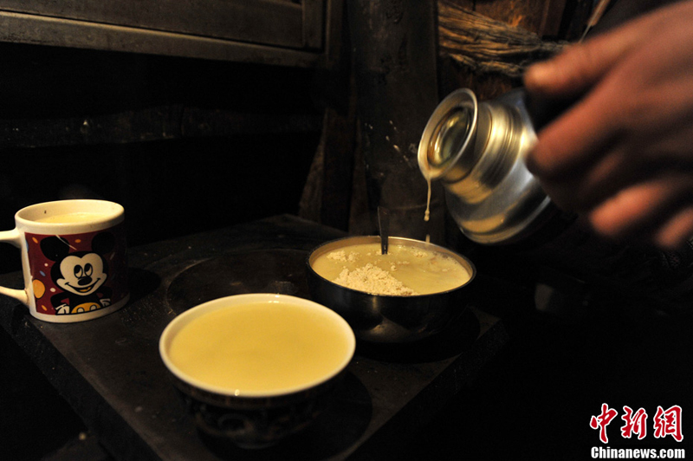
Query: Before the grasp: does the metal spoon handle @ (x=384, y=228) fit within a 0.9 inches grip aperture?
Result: Yes.
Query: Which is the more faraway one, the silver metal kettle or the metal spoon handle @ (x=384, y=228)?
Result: metal spoon handle
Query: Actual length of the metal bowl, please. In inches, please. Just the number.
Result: 4.7
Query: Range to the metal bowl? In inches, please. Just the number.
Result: 14.4
